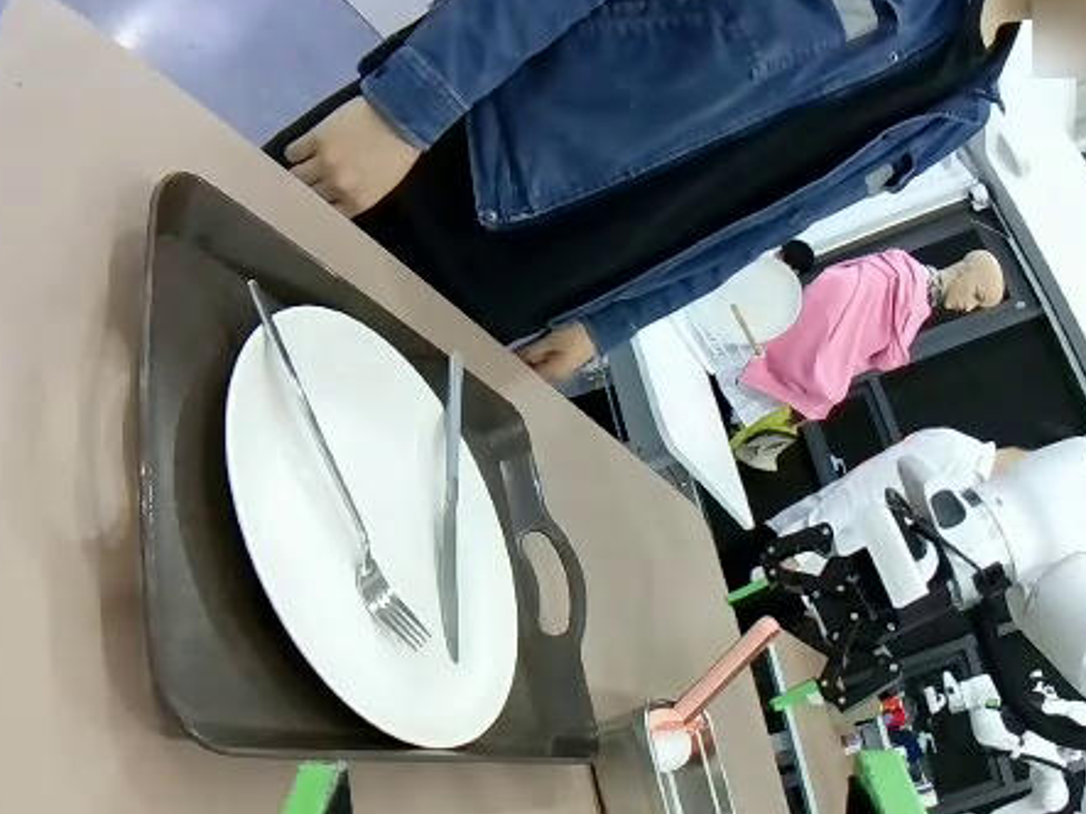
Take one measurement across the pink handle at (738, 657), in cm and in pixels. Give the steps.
Real size ≈ 11.2 cm
Edge pixels: (675, 721), (776, 620)
Size in pixels = √((776 − 675)² + (721 − 620)²) = 143 px
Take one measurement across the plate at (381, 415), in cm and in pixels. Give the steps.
Real size ≈ 24.7 cm
Edge pixels: (279, 315), (463, 743)
Size in pixels = √((463 − 279)² + (743 − 315)²) = 466 px
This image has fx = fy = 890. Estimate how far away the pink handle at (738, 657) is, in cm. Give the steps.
Distance = focal length × real size ÷ size in pixels = 890 × 11.2 ÷ 143 = 69.7 cm
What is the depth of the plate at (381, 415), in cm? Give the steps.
Distance = focal length × real size ÷ size in pixels = 890 × 24.7 ÷ 466 = 47.2 cm
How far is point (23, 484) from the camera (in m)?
0.28
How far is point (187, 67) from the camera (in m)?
1.81
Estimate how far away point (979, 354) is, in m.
4.40
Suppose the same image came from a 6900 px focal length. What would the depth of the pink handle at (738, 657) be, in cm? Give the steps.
Distance = focal length × real size ÷ size in pixels = 6900 × 11.2 ÷ 143 = 540.4 cm
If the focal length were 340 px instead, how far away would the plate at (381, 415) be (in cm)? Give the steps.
Distance = focal length × real size ÷ size in pixels = 340 × 24.7 ÷ 466 = 18.0 cm
